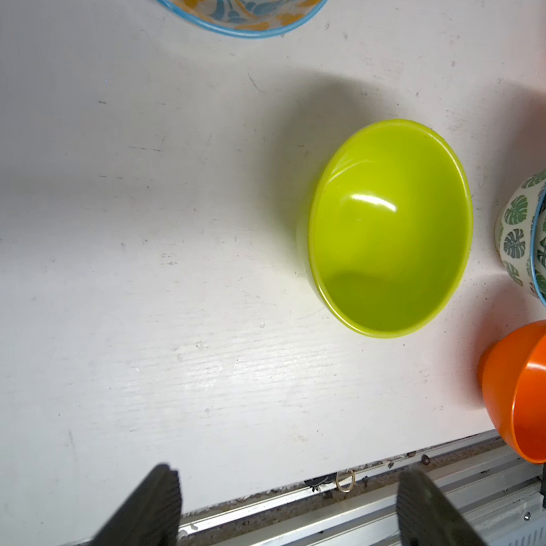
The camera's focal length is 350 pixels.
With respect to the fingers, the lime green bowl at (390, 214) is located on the right.
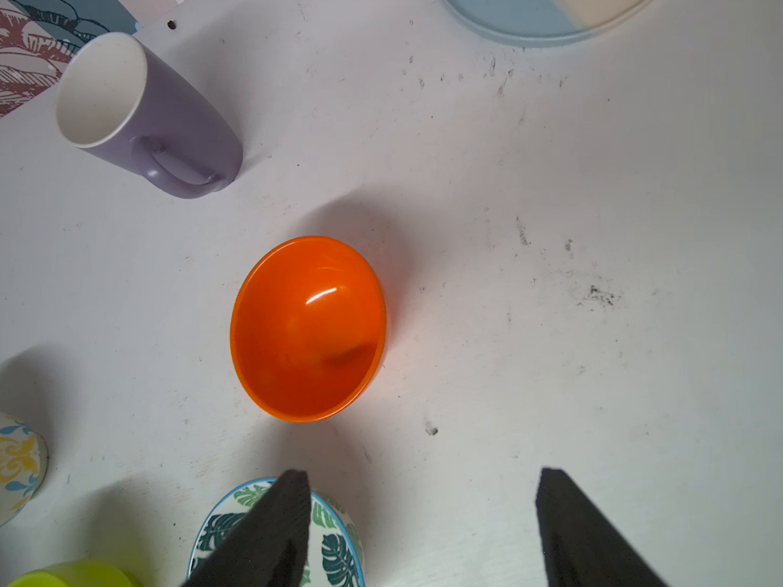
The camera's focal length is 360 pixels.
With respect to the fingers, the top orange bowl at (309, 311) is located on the left.
